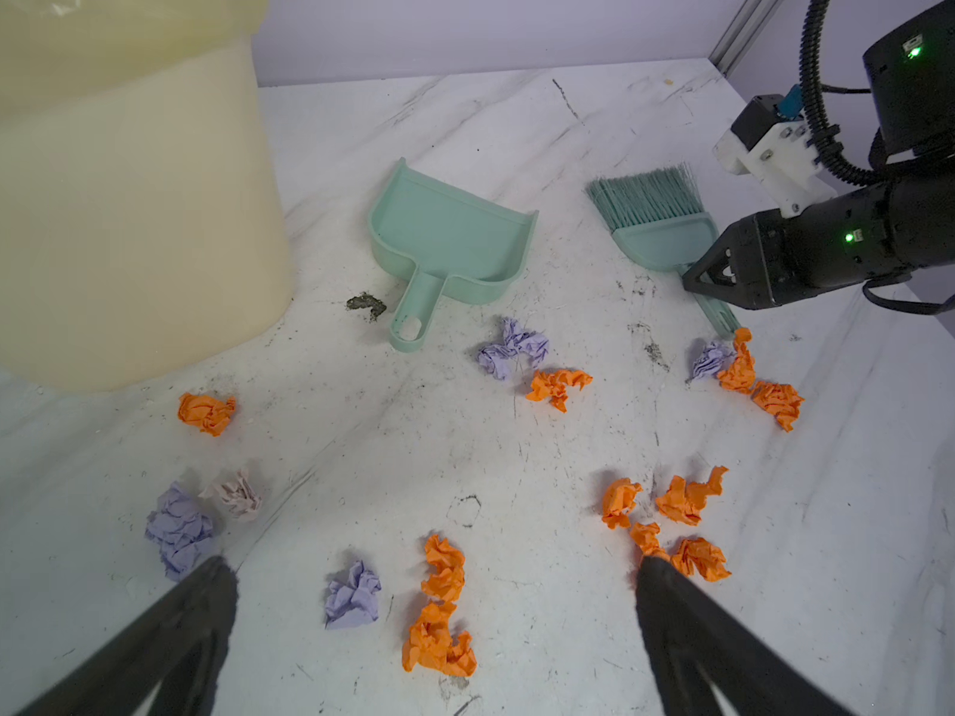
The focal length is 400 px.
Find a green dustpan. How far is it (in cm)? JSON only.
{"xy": [452, 242], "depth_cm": 37.6}
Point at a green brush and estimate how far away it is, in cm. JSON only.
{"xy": [662, 227], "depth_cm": 42.7}
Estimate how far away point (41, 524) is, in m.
0.241
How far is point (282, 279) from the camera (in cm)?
28.8
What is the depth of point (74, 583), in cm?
23.1
